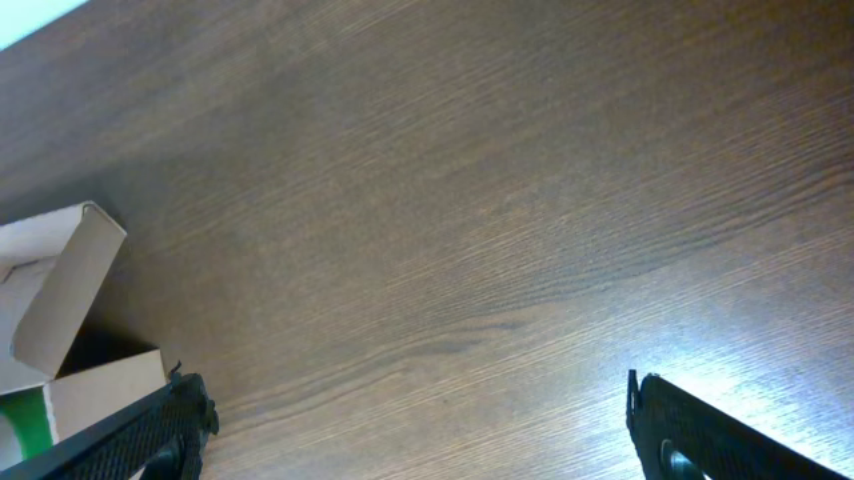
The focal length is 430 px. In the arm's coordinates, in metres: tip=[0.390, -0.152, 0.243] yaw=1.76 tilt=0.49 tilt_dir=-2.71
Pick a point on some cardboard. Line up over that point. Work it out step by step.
Cardboard: pixel (43, 292)
Where the gripper would land: (463, 296)
Gap right in the picture ≈ -0.280 m
Gap up in the picture ≈ 0.004 m
Picture right, in the arm's axes = (cos(yaw), sin(yaw)) = (cos(1.76), sin(1.76)) = (-0.188, 0.982)
Picture up, in the arm's axes = (-sin(yaw), cos(yaw)) = (-0.982, -0.188)
Move = gap right × picture right + gap up × picture up = -0.280 × (-0.188, 0.982) + 0.004 × (-0.982, -0.188) = (0.049, -0.276) m
Goal = tip + move = (0.390, -0.152) + (0.049, -0.276) = (0.439, -0.428) m
Length of the move = √(0.049² + (-0.276)²) = 0.280 m
Lined up before the move (within 0.02 m)? 0.280 ≥ 0.02, so no
